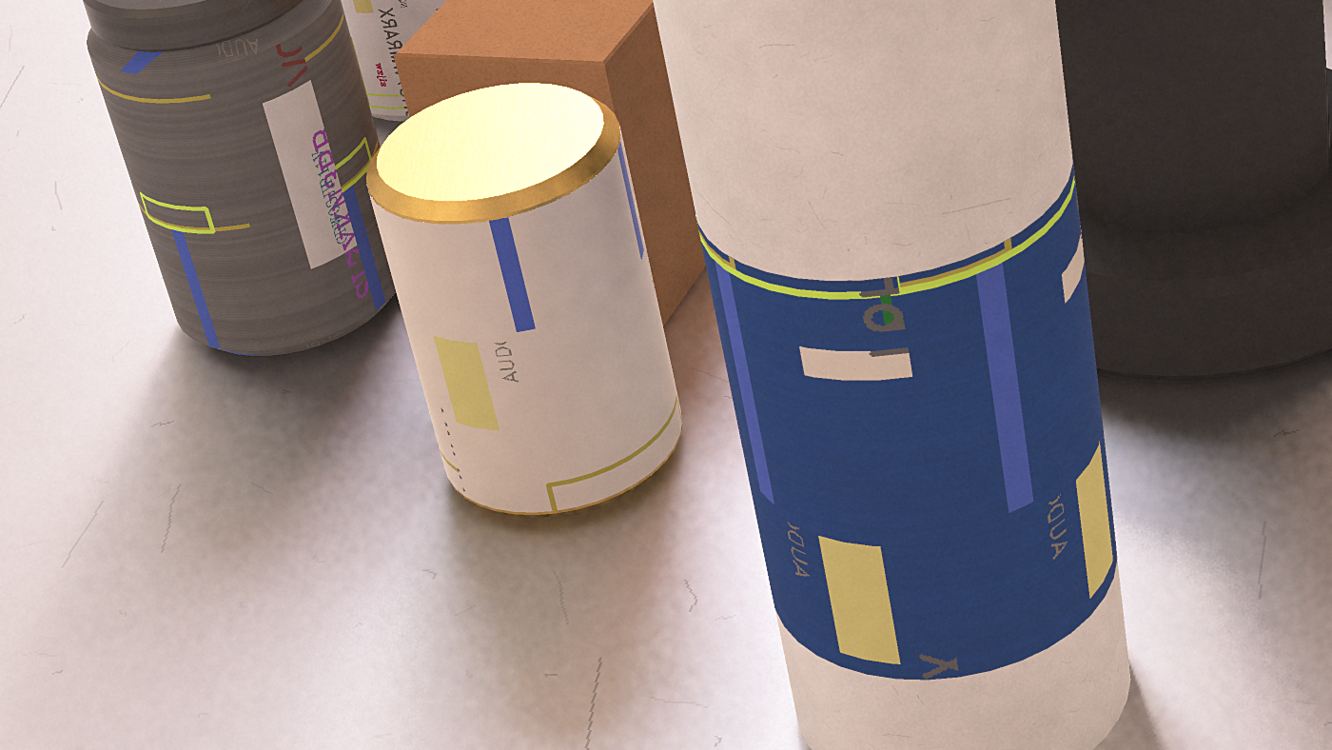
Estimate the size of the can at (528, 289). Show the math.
Physical size ≈ 12.7 cm
Edges: (476, 91), (587, 509)
Size in the image = √((587 − 476)² + (509 − 91)²) = 432 px
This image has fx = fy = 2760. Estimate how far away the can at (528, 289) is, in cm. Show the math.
Depth = focal length × physical size ÷ size in the image = 2760 × 12.7 ÷ 432 = 81.1 cm
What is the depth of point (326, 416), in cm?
88.6
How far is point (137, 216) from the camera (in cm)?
102.2
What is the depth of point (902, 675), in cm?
66.7
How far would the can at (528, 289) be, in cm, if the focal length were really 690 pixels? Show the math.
Depth = focal length × physical size ÷ size in the image = 690 × 12.7 ÷ 432 = 20.3 cm
